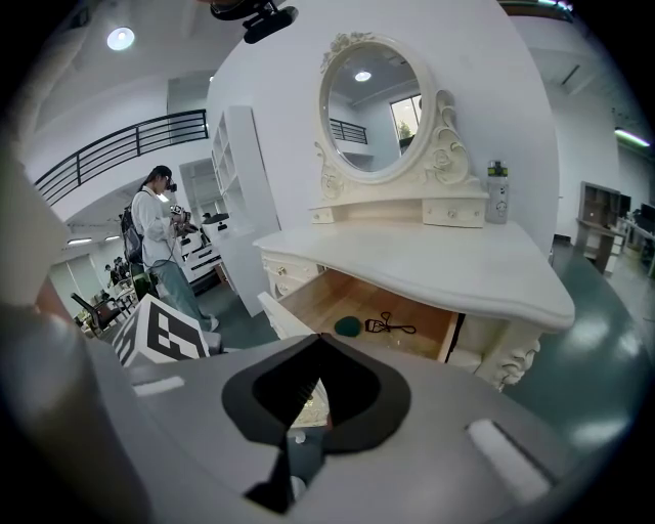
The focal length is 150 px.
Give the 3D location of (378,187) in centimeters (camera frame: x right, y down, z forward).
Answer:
(20.8, -29.1, 57.1)

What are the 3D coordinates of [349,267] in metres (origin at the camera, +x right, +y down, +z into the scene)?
(0.044, 0.014, 0.292)

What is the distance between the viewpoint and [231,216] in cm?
171.3

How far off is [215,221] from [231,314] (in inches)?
62.33

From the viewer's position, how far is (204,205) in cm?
303.7

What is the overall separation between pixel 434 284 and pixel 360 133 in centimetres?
68.1

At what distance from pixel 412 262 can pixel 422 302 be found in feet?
0.266

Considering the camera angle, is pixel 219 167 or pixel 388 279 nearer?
pixel 388 279

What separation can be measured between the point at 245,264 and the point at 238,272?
86 millimetres

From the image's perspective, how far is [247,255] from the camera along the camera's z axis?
1.220 m

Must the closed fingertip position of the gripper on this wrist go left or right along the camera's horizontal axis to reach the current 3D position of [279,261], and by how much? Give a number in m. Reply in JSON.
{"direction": "left", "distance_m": 0.162}

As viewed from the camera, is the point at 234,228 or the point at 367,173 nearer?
the point at 367,173

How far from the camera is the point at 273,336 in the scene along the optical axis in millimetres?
1094

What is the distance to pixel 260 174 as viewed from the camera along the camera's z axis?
1.162 metres

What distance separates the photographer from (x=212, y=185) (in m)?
3.043

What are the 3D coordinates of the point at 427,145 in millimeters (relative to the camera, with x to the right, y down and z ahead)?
(319, -362, 372)

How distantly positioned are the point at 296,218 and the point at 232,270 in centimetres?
67.1

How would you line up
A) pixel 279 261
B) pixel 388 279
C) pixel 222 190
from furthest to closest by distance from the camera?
pixel 222 190
pixel 279 261
pixel 388 279

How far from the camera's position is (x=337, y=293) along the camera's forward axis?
1.402 ft

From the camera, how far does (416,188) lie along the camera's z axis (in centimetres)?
46.6

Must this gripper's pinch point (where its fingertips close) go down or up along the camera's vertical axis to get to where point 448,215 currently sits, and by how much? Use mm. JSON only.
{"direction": "up", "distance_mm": 172}

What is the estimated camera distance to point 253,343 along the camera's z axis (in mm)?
1048

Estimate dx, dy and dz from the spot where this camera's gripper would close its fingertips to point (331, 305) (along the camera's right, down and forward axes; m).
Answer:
(0.020, 0.063, 0.281)

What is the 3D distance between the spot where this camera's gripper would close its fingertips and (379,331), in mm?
228

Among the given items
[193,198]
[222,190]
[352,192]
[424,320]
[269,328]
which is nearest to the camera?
[424,320]

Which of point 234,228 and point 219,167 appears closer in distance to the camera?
point 219,167

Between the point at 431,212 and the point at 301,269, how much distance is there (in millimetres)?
421
